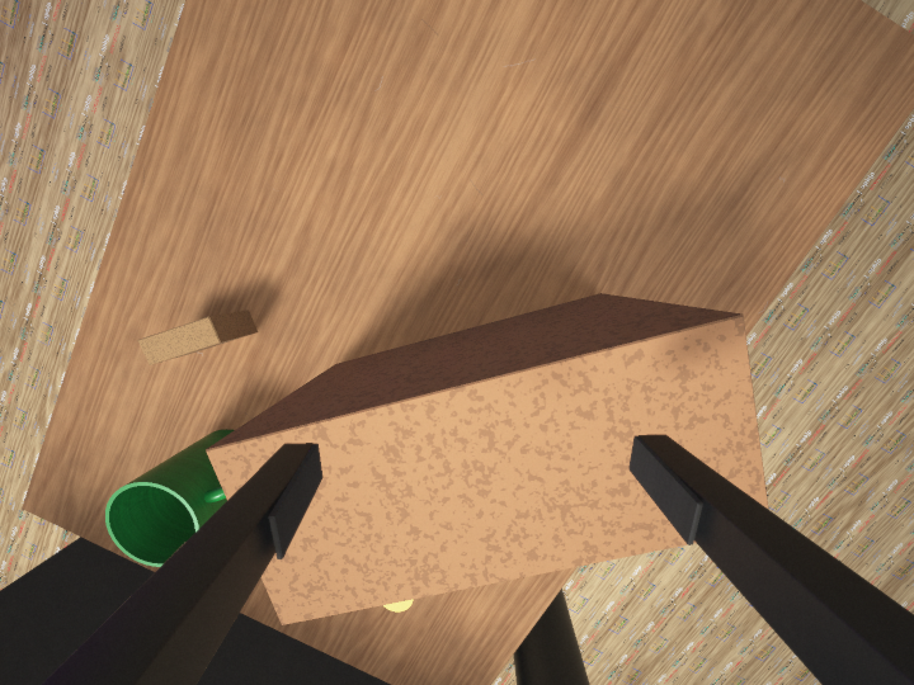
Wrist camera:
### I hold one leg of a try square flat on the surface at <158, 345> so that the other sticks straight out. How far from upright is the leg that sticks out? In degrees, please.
0

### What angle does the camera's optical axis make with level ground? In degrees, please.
79

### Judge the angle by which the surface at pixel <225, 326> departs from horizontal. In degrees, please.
90

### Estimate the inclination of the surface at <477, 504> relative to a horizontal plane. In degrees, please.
0

